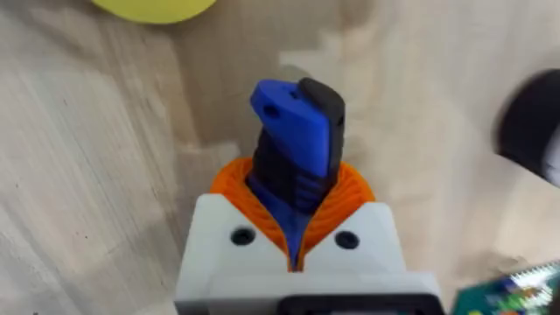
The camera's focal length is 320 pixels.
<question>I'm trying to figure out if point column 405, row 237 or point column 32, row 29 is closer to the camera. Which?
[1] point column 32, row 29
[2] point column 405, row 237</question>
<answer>1</answer>
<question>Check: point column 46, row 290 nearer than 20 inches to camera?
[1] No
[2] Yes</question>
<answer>2</answer>
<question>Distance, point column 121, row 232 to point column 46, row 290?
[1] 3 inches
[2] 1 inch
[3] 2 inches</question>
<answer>1</answer>
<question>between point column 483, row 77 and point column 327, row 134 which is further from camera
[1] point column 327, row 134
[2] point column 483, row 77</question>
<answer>2</answer>
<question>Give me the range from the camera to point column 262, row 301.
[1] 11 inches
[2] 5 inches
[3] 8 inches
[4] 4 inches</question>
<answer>4</answer>
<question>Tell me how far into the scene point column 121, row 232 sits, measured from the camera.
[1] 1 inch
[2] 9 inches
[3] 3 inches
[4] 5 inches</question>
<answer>2</answer>
